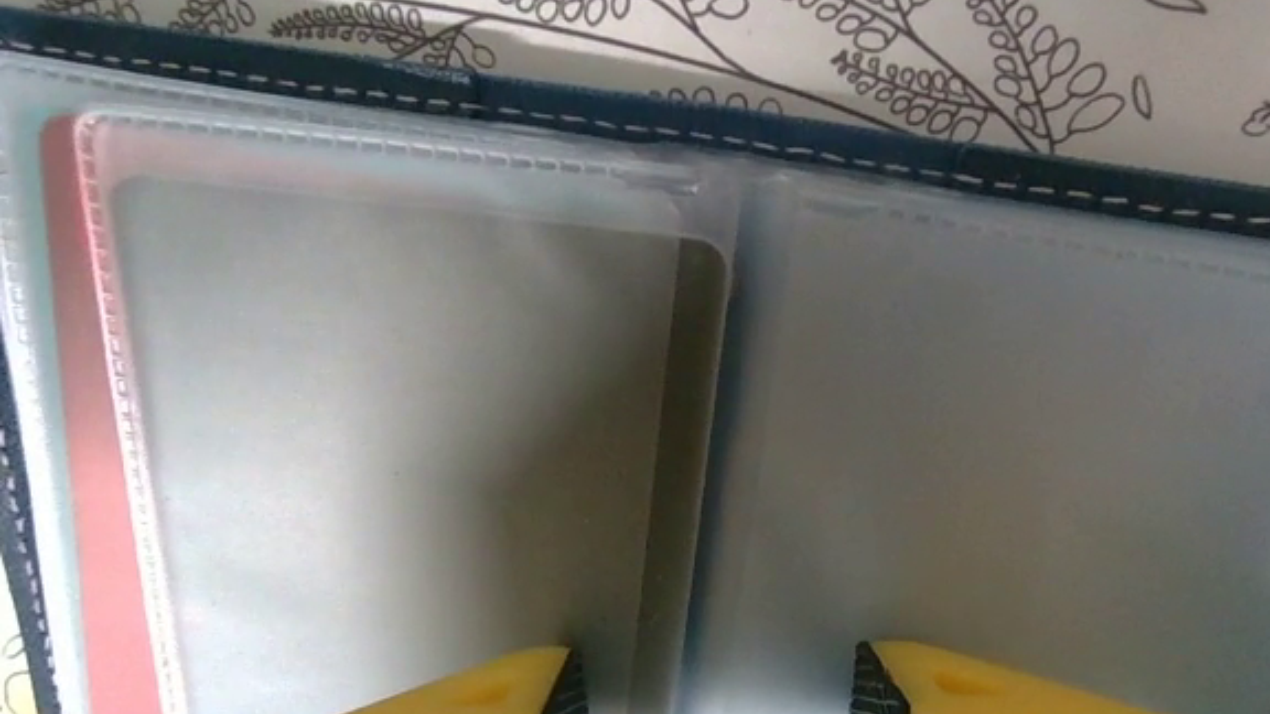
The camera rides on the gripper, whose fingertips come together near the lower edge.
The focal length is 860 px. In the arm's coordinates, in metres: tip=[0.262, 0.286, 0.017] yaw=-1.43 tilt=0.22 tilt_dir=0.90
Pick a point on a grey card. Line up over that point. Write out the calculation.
Grey card: at (422, 466)
Going straight down, the gripper lands at: (722, 682)
Gap right in the picture ≈ -0.029 m
Gap up in the picture ≈ 0.026 m
Picture right, in the arm's axes = (cos(yaw), sin(yaw)) = (cos(-1.43), sin(-1.43)) = (0.140, -0.990)
Picture up, in the arm's axes = (-sin(yaw), cos(yaw)) = (0.990, 0.140)
Move = gap right · picture right + gap up · picture up = -0.029 · (0.140, -0.990) + 0.026 · (0.990, 0.140) = (0.022, 0.032) m
New position = tip + move = (0.262, 0.286) + (0.022, 0.032) = (0.284, 0.318) m
Length of the move = √(0.022² + 0.032²) = 0.039 m
Lined up already (within 0.02 m)? 0.039 ≥ 0.02, so no
